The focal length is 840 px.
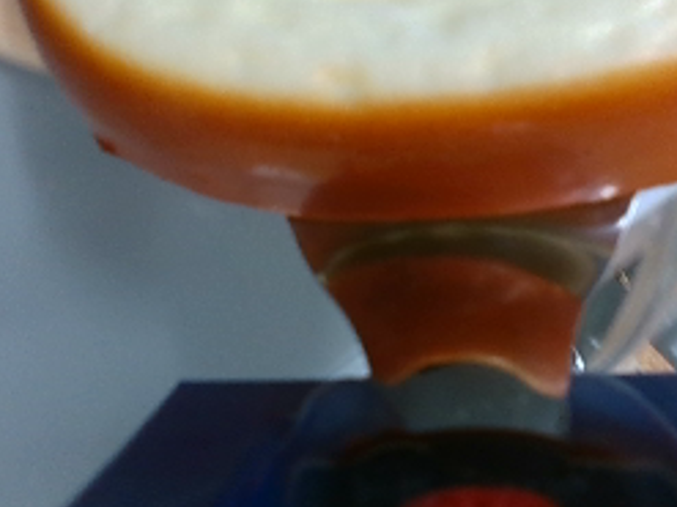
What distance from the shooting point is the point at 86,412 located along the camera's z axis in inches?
6.93

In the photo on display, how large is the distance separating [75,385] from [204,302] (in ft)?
0.10

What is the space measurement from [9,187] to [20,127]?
14mm

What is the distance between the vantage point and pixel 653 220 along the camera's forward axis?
20.5cm

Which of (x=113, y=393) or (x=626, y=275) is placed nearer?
(x=113, y=393)

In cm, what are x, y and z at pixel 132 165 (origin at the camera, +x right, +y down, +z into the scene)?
(-4.5, -1.9, 18.9)

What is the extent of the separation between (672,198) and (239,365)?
4.28 inches

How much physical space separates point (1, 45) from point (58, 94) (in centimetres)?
1.7

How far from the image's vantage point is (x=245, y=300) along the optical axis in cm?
18.1

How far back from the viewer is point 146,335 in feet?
0.59

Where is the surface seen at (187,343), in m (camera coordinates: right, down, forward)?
(-0.032, 0.019, 0.179)

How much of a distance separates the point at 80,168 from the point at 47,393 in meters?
0.05

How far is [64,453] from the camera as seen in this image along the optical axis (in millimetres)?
174

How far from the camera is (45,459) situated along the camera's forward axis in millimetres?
174

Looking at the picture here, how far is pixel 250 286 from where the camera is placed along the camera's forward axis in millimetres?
182

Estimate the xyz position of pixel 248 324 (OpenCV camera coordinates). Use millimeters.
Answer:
(-19, 15, 180)

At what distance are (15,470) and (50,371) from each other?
0.02 m

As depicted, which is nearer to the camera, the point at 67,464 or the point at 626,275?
the point at 67,464

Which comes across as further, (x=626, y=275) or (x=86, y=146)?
(x=626, y=275)

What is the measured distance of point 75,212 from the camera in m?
0.19

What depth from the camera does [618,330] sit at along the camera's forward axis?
269mm
